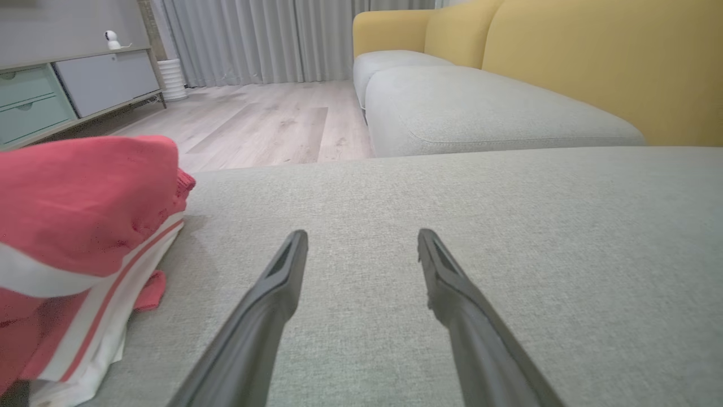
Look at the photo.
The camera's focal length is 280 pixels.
The spot at pixel (583, 381) or the spot at pixel (212, 249), which one's closer?
Answer:
spot at pixel (583, 381)
The spot at pixel (115, 243) and the spot at pixel (583, 381): distance (millimetres)? Just the number.
Answer:
260
Compute the depth of the spot at pixel (367, 285) in camera coordinates. (Unit: millimetres) Just the number.
Answer:
189
Is it the spot at pixel (115, 243) or the spot at pixel (131, 116) that's closer to the camera?
Answer:
spot at pixel (115, 243)
